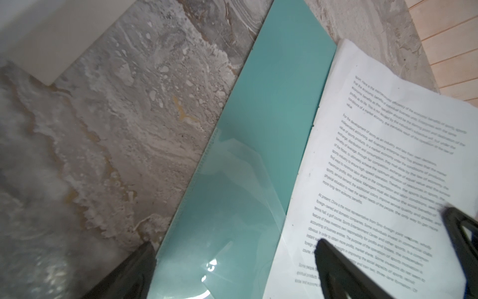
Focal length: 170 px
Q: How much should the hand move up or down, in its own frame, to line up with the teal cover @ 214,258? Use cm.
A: down: 2.6 cm
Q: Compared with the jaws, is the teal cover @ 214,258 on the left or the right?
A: left
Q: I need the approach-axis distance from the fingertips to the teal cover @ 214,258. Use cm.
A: 1.3 cm
